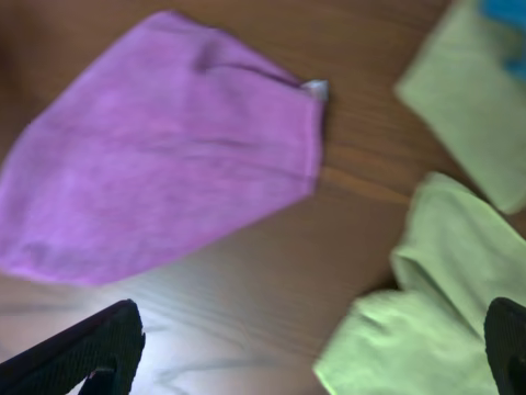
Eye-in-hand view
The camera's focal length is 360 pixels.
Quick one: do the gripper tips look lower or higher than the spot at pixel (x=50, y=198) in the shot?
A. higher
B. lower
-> B. lower
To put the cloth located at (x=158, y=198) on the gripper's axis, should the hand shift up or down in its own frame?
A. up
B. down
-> B. down
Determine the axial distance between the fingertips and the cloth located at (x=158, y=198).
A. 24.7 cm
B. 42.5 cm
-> A. 24.7 cm
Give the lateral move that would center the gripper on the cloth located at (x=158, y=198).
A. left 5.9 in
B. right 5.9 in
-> A. left 5.9 in
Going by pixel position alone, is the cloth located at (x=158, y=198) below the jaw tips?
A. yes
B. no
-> B. no
